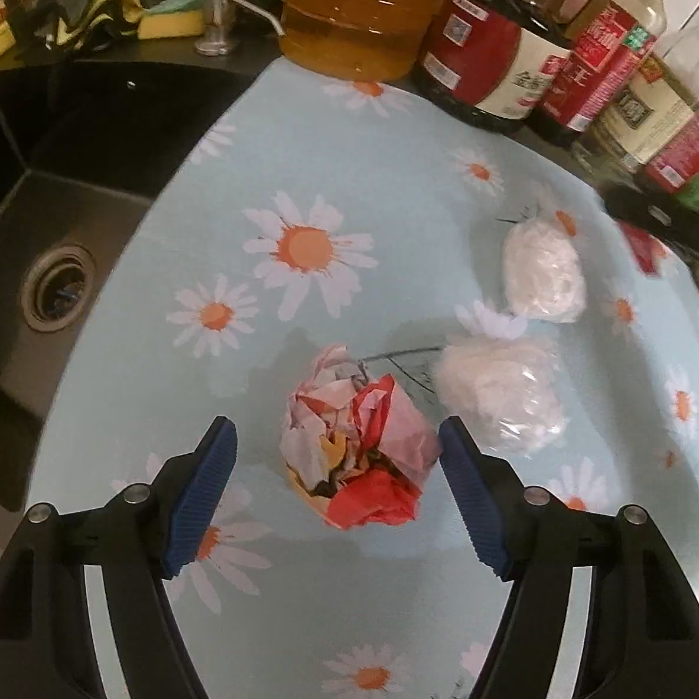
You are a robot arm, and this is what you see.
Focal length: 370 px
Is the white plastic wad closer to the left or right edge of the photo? right
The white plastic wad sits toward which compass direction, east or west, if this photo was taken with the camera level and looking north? east
